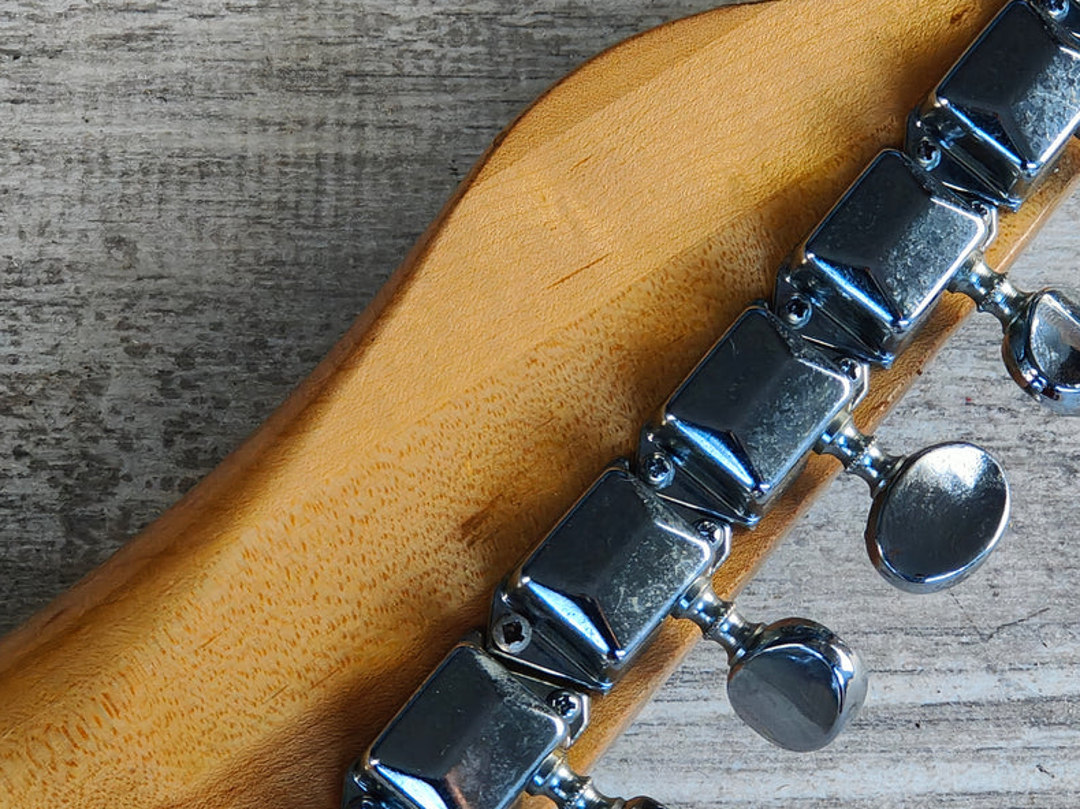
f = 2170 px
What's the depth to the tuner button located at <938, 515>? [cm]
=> Looks like 24.8 cm.
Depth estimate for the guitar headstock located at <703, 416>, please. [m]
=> I'd estimate 0.249 m.
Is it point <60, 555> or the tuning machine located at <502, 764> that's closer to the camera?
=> The tuning machine located at <502, 764>, it seems.
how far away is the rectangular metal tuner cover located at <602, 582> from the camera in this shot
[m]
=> Maybe 0.244 m.
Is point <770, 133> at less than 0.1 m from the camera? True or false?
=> False
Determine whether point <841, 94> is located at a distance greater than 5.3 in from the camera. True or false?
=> True
